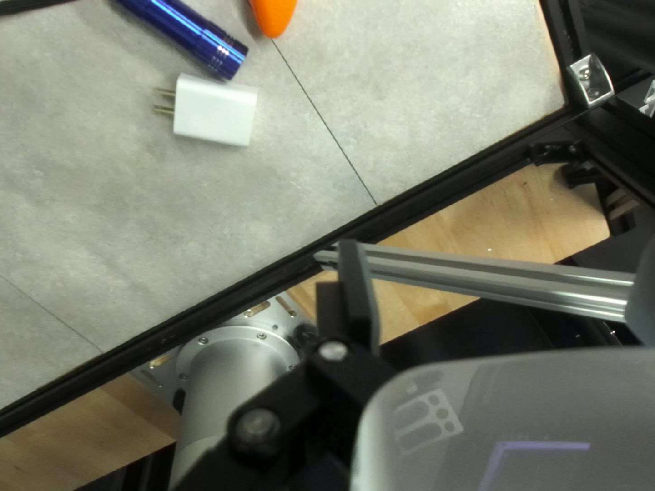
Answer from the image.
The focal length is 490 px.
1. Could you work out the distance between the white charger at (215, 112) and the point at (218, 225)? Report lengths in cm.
10.8
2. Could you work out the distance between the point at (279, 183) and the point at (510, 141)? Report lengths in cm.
18.2
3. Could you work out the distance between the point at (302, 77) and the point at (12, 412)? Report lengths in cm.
44.9
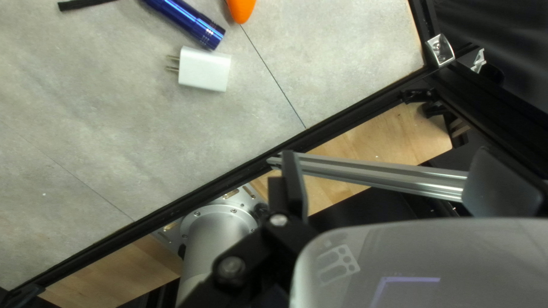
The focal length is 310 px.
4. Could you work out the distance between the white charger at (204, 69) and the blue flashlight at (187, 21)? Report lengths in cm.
4.9
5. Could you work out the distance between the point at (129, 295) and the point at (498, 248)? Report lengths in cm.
65.2
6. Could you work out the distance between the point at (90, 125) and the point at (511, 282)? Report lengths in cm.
42.3
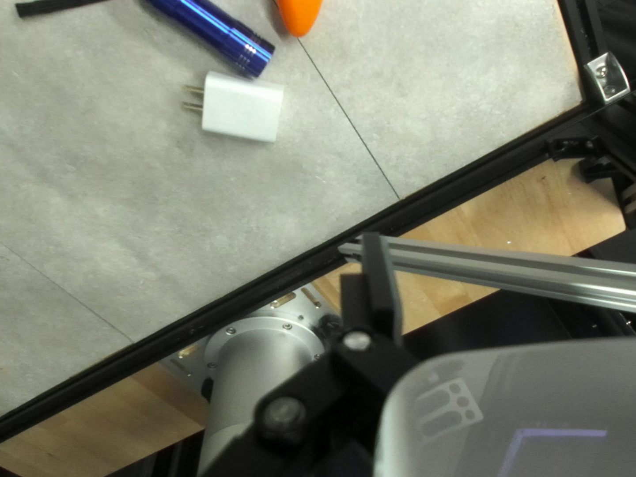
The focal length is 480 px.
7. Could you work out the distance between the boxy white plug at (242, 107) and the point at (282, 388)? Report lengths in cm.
26.2
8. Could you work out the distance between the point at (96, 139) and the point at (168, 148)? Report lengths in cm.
5.2
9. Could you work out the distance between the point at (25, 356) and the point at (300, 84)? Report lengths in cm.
39.2
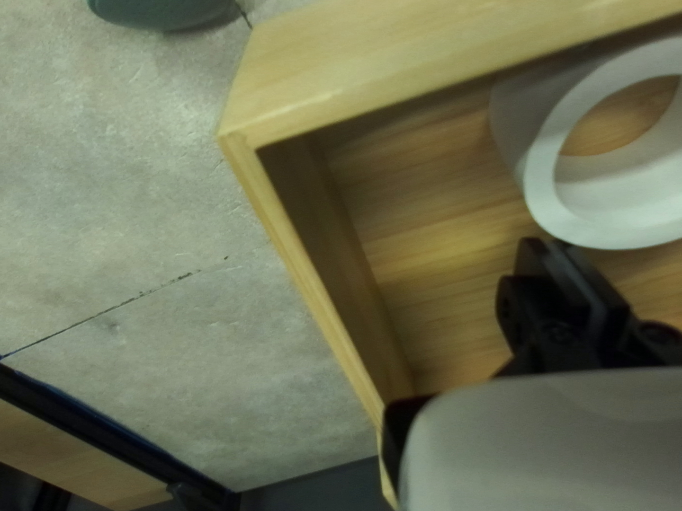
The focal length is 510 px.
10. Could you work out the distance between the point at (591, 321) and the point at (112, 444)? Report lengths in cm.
45.8
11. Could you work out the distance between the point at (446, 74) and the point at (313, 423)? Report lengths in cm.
43.3
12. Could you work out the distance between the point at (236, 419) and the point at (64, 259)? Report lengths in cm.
22.3
